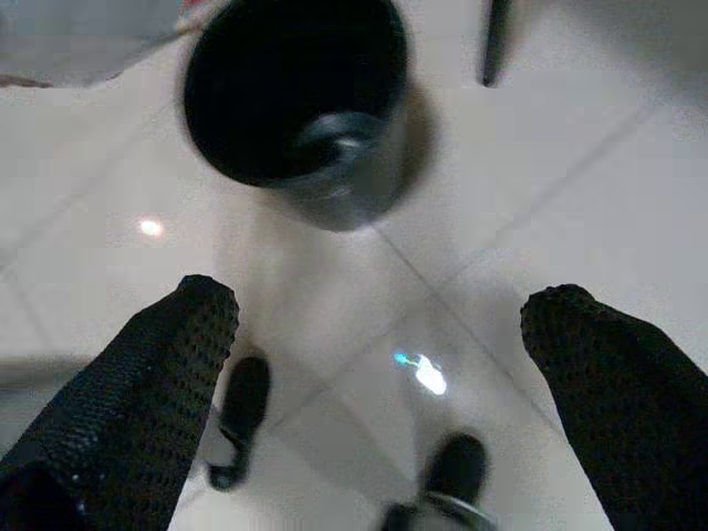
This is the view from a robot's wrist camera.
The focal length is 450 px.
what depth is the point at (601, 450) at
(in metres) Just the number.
0.077
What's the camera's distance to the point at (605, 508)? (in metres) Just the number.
0.077
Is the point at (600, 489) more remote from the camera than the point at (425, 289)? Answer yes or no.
No
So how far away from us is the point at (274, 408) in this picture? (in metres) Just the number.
0.635
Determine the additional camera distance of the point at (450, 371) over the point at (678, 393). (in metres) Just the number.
0.533
